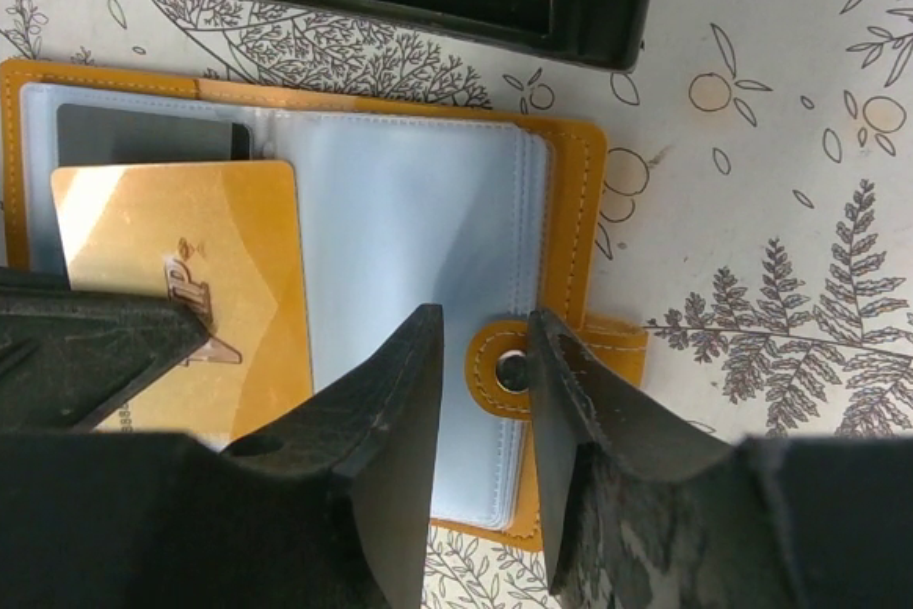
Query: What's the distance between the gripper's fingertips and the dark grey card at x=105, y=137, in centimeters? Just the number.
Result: 10.7
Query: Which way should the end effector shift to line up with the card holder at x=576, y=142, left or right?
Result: right
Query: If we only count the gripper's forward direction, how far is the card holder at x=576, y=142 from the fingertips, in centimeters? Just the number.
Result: 3.0
